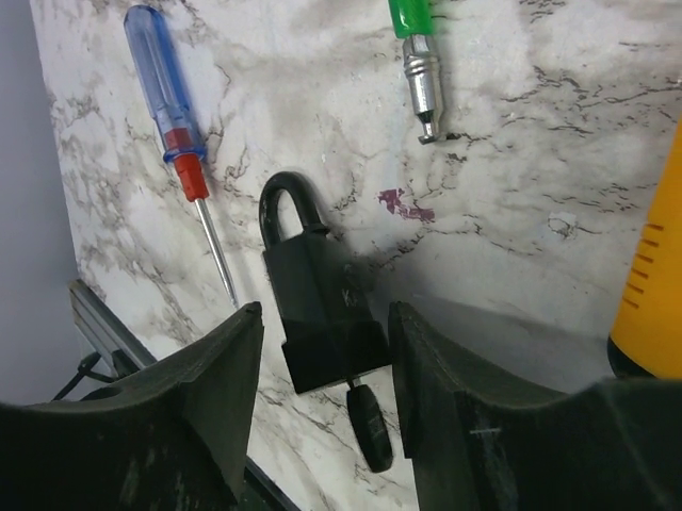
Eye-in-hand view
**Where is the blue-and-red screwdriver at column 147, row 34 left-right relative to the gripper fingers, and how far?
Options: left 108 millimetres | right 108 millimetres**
left 108 millimetres

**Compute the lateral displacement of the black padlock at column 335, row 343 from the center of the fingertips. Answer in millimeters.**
right 3 millimetres

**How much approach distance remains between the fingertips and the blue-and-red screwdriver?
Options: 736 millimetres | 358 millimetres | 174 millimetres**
174 millimetres

